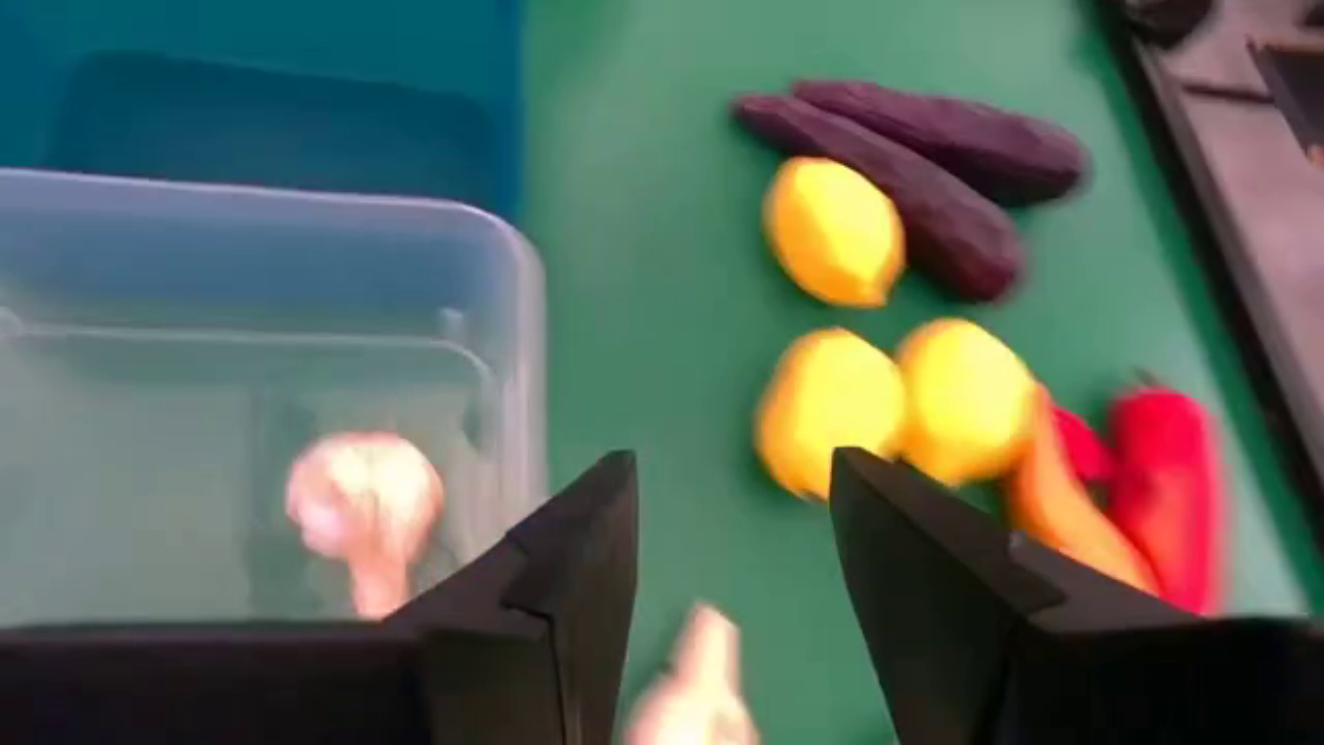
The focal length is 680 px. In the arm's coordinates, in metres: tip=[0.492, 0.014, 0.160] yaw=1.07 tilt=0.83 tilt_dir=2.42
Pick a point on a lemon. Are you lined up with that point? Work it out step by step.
Lemon: pixel (830, 216)
Spot straight below the gripper: (589, 599)
Offset right in the image ≈ 0.095 m
Offset up in the image ≈ 0.160 m
Image right, in the arm's axes = (cos(yaw), sin(yaw)) = (cos(1.07), sin(1.07)) = (0.480, 0.877)
Image up, in the arm's axes = (-sin(yaw), cos(yaw)) = (-0.877, 0.480)
Move = offset right × image right + offset up × image up = 0.095 × (0.480, 0.877) + 0.160 × (-0.877, 0.480) = (-0.095, 0.160) m
Target = tip + move = (0.492, 0.014) + (-0.095, 0.160) = (0.397, 0.174) m
Length of the move = √((-0.095)² + 0.160²) = 0.186 m
Lined up (within 0.02 m)? 0.186 ≥ 0.02, so no
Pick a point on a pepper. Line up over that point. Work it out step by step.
Pepper: pixel (1165, 505)
Spot straight below the gripper: (589, 599)
Offset right in the image ≈ 0.248 m
Offset up in the image ≈ 0.042 m
Image right, in the arm's axes = (cos(yaw), sin(yaw)) = (cos(1.07), sin(1.07)) = (0.480, 0.877)
Image up, in the arm's axes = (-sin(yaw), cos(yaw)) = (-0.877, 0.480)
Move = offset right × image right + offset up × image up = 0.248 × (0.480, 0.877) + 0.042 × (-0.877, 0.480) = (0.082, 0.238) m
Target = tip + move = (0.492, 0.014) + (0.082, 0.238) = (0.574, 0.252) m
Length of the move = √(0.082² + 0.238²) = 0.252 m
Lined up to begin with (within 0.02 m)? 0.252 ≥ 0.02, so no
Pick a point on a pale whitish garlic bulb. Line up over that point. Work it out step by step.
Pale whitish garlic bulb: pixel (365, 495)
Spot straight below the gripper: (589, 599)
Offset right in the image ≈ -0.076 m
Offset up in the image ≈ 0.024 m
Image right, in the arm's axes = (cos(yaw), sin(yaw)) = (cos(1.07), sin(1.07)) = (0.480, 0.877)
Image up, in the arm's axes = (-sin(yaw), cos(yaw)) = (-0.877, 0.480)
Move = offset right × image right + offset up × image up = -0.076 × (0.480, 0.877) + 0.024 × (-0.877, 0.480) = (-0.058, -0.055) m
Target = tip + move = (0.492, 0.014) + (-0.058, -0.055) = (0.434, -0.041) m
Length of the move = √((-0.058)² + (-0.055)²) = 0.080 m
Lined up to begin with (within 0.02 m)? 0.080 ≥ 0.02, so no
